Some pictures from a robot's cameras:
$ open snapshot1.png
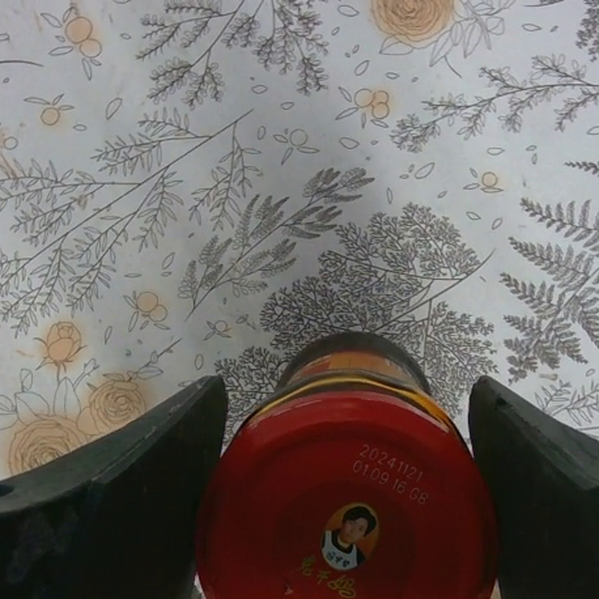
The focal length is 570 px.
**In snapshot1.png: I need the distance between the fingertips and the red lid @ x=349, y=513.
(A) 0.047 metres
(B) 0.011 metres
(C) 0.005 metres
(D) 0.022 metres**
(A)

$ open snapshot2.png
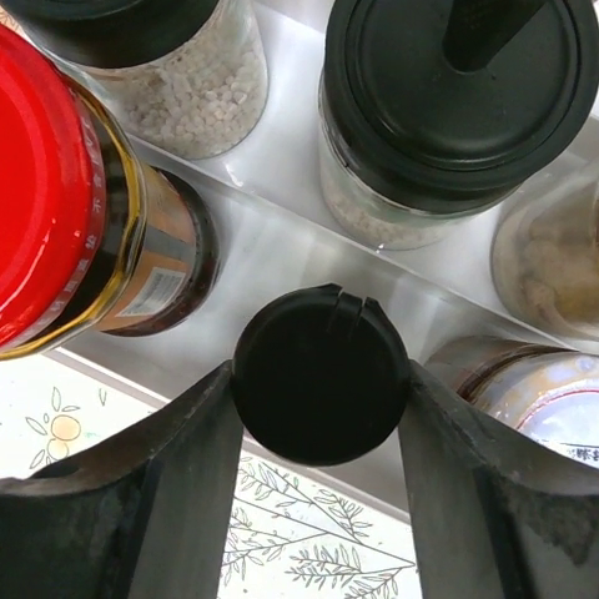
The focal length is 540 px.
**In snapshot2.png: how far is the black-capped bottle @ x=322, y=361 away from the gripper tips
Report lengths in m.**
0.029 metres

